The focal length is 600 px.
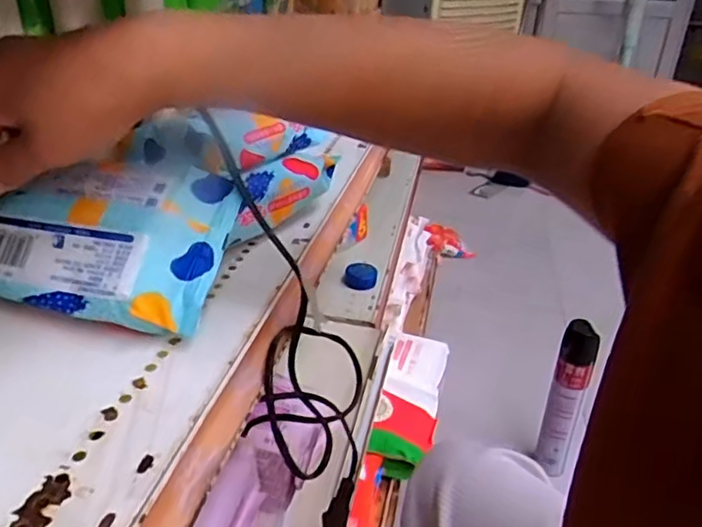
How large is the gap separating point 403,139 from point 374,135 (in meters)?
0.017

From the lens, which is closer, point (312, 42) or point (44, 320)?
point (312, 42)

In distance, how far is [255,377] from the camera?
13.45 inches

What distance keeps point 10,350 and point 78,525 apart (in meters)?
0.134

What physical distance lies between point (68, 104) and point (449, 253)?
169.9 centimetres

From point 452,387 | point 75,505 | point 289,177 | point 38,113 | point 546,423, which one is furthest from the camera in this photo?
point 452,387

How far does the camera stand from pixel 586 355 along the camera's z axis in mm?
1034

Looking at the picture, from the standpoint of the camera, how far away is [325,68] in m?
0.300

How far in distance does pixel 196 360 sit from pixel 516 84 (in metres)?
0.225

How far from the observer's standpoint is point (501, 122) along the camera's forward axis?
323 millimetres

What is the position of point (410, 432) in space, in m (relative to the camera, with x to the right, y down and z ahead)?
(0.104, 0.294, 1.039)

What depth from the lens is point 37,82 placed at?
287mm

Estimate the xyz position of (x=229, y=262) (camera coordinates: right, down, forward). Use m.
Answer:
(-0.085, -0.001, 0.417)

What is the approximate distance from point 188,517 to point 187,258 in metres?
0.136

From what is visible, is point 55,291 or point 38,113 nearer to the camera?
point 38,113

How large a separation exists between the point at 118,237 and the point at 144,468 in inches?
5.27

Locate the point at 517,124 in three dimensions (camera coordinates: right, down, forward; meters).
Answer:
(0.091, -0.076, 0.325)

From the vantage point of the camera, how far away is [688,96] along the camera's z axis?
10.63 inches

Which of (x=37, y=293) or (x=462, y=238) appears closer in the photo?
(x=37, y=293)

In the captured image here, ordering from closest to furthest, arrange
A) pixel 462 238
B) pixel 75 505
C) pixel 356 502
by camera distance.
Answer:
pixel 75 505 < pixel 356 502 < pixel 462 238

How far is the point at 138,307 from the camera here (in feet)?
1.046

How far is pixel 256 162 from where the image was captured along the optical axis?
0.429 meters

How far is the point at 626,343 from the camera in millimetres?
252
